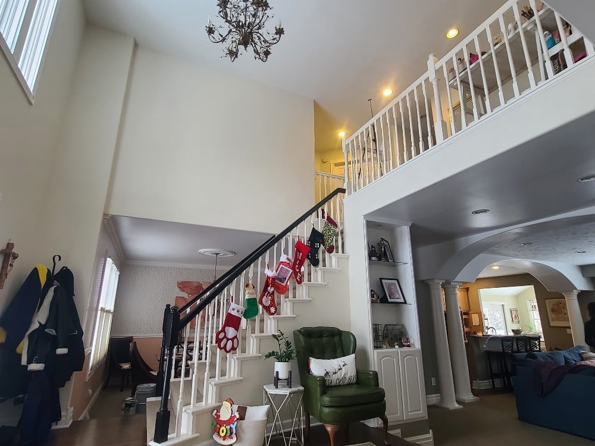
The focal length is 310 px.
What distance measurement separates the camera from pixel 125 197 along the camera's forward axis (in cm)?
423

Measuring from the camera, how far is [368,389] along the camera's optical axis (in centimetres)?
314

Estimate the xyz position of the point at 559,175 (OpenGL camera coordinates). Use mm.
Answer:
(2529, 462, -3033)

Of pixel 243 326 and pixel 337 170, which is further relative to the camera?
pixel 337 170

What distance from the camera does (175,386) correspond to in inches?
148

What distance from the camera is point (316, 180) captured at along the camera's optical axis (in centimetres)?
604

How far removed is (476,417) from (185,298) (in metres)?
5.89

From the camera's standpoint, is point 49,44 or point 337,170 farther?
point 337,170

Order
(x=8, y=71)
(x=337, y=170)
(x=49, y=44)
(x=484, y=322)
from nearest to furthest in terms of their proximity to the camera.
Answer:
(x=8, y=71)
(x=49, y=44)
(x=337, y=170)
(x=484, y=322)

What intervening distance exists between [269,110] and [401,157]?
300 centimetres

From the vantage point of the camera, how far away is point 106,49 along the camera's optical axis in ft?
15.0

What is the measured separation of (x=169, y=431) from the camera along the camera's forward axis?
2.91 metres

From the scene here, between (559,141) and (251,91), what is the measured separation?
15.1 feet

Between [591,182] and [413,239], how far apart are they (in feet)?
8.51

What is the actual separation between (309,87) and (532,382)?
593cm

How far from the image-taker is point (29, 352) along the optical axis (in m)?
2.89

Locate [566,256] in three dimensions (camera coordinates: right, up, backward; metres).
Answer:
(5.90, -0.72, -6.89)

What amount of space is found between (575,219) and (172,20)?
6114mm

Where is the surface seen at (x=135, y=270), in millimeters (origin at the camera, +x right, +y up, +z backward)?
(-3613, -1054, -7004)

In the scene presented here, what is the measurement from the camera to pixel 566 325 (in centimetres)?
862

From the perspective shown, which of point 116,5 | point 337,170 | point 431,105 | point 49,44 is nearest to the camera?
point 49,44

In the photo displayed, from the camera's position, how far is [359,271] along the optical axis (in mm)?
4320
